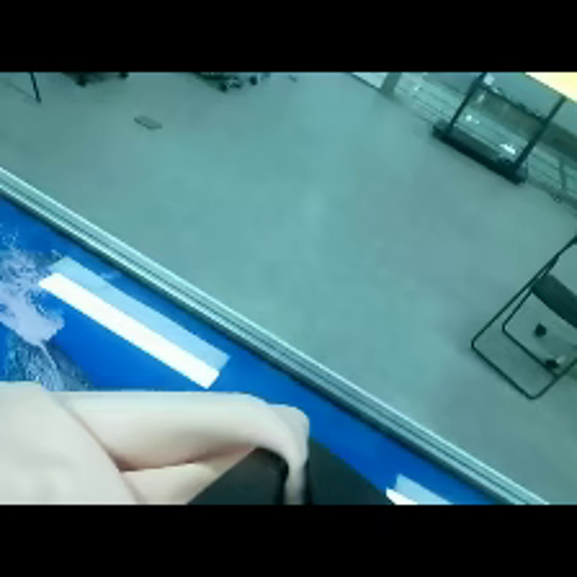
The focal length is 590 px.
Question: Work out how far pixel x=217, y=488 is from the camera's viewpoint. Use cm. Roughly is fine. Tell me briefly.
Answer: Along the camera's viewing axis, pixel x=217, y=488 is 12 cm out.

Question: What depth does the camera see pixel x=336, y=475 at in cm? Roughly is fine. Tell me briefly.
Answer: From where the picture was taken, pixel x=336, y=475 is about 13 cm away.

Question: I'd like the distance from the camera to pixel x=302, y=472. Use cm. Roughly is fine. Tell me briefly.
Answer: Pixel x=302, y=472 sits 14 cm from the camera.

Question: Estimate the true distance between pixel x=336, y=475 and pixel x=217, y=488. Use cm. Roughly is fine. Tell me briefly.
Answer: Measured in 3D, the distance from pixel x=336, y=475 to pixel x=217, y=488 is 3 cm.

